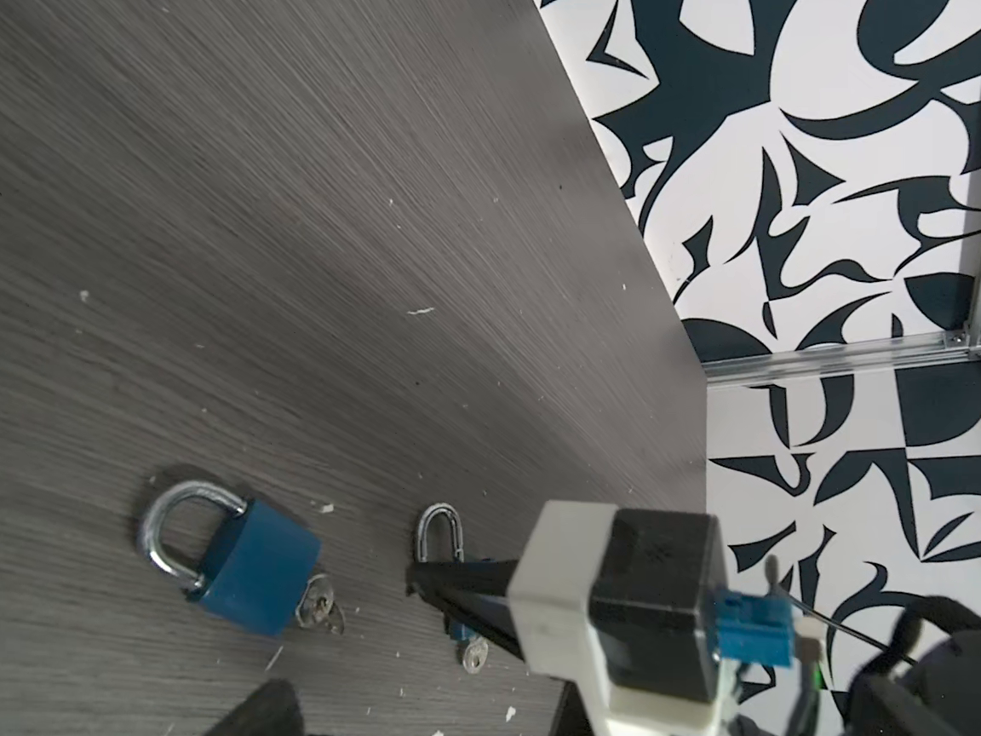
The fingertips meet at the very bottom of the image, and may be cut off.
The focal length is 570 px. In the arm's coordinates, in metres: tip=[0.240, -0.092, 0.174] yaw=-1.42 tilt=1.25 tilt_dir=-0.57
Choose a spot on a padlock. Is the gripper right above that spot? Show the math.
Padlock: at (252, 577)
Going straight down, the gripper lands at: (46, 673)
Gap right in the image ≈ 0.049 m
Gap up in the image ≈ 0.025 m
Image right, in the arm's axes = (cos(yaw), sin(yaw)) = (cos(-1.42), sin(-1.42)) = (0.150, -0.989)
Image up, in the arm's axes = (-sin(yaw), cos(yaw)) = (0.989, 0.150)
Move = gap right × image right + gap up × image up = 0.049 × (0.150, -0.989) + 0.025 × (0.989, 0.150) = (0.032, -0.045) m
Target = tip + move = (0.240, -0.092) + (0.032, -0.045) = (0.272, -0.137) m
Distance to move = √(0.032² + (-0.045)²) = 0.055 m
Lined up (within 0.02 m)? 0.055 ≥ 0.02, so no
